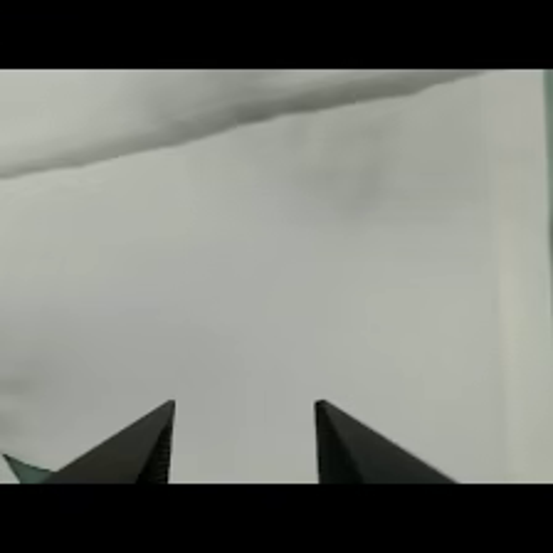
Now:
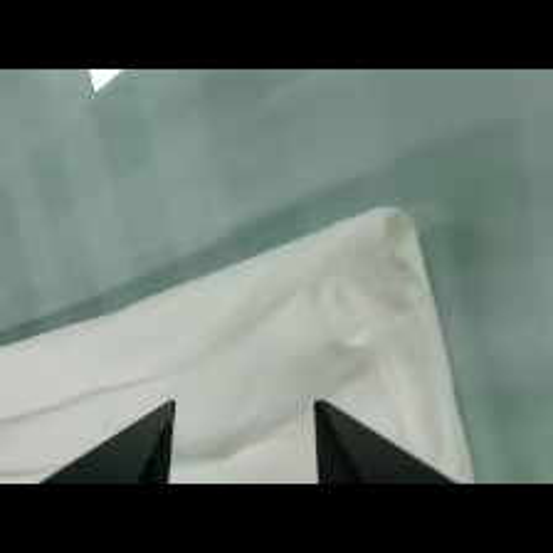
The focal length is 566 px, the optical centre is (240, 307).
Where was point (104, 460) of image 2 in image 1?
on the gripper
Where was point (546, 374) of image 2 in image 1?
out of view
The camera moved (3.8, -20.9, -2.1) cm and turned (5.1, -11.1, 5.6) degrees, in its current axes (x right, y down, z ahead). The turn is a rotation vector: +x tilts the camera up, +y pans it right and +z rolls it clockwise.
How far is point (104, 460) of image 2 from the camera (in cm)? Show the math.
Same point in image 1: it moves with the camera, so can't triangulate
Estimated depth ≈ 14.1 cm
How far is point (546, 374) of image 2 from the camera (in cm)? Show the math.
Same point in image 1: out of view, so can't triangulate
Estimated depth ≈ 17.4 cm
